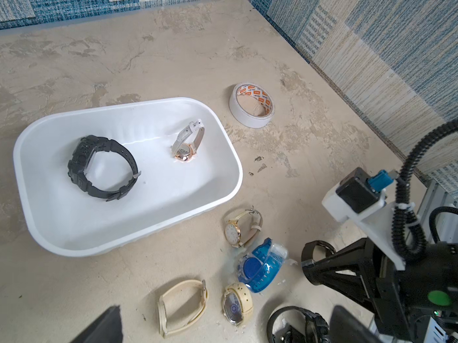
Camera distance of the tape roll at (245,89)?
1) 25 inches
2) 18 inches
2) 18 inches

Is the tape roll at (245,89) higher or lower than the gripper's aim point in the wrist camera, and by what distance?
1) down 2 inches
2) up 2 inches
2) up 2 inches

How close are the fingertips to the white storage box at (79,225), distance-wise?
1) 10 inches
2) 7 inches
1) 10 inches

What horizontal-and-vertical displacement aligns the gripper with the chunky black watch at (92,143)?
1) left 6 inches and up 1 inch
2) right 6 inches and up 1 inch
1) left 6 inches and up 1 inch

Give me the range from the camera to the chunky black watch at (92,143).
1) 2 inches
2) 4 inches
3) 11 inches
4) 6 inches
3) 11 inches

